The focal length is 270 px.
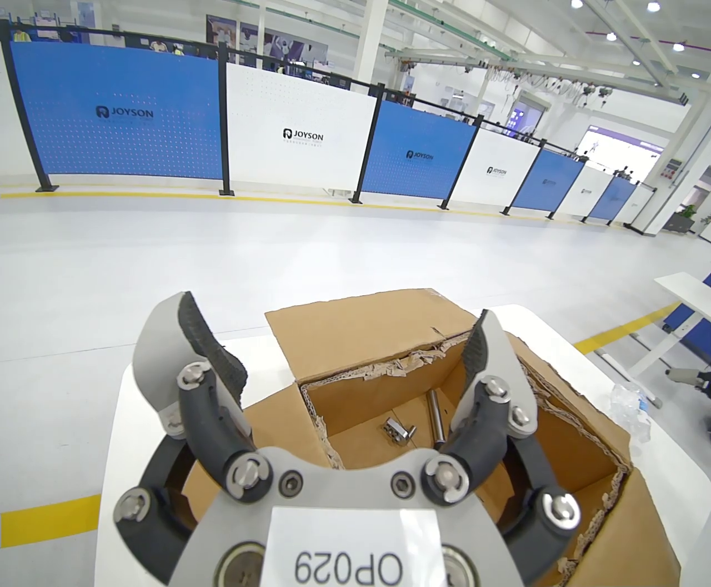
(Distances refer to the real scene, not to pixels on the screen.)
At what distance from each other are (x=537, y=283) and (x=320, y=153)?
256.2cm

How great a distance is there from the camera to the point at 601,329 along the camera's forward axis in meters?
2.183

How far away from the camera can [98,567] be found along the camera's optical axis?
219mm

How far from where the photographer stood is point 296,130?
248.1 centimetres

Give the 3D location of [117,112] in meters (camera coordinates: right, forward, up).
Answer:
(-1.727, 1.857, 1.432)

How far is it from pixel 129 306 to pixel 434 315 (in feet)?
4.755

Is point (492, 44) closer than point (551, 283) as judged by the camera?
No

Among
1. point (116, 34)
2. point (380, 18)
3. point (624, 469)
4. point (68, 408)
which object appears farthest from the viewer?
point (380, 18)

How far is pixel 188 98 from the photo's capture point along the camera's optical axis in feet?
6.558

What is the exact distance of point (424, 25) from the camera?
5.270m

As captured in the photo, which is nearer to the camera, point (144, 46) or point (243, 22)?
point (144, 46)

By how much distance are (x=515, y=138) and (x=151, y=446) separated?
4.815 meters

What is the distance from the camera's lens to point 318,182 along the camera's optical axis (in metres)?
2.889

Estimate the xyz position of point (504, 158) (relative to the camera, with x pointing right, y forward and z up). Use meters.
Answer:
(2.261, 3.663, 2.032)

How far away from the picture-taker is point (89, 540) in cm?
64.0

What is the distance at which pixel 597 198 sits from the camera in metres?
5.049

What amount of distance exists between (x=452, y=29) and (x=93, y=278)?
24.557 ft

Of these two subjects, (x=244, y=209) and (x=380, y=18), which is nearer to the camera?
(x=244, y=209)

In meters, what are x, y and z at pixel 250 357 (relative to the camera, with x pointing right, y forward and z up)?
(-0.162, 0.451, -0.096)

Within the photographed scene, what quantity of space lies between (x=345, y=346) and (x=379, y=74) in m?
7.871

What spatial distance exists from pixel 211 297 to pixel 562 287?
321.0 centimetres

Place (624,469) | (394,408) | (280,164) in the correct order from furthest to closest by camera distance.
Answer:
(280,164) > (394,408) > (624,469)

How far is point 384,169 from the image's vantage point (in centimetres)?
313.4
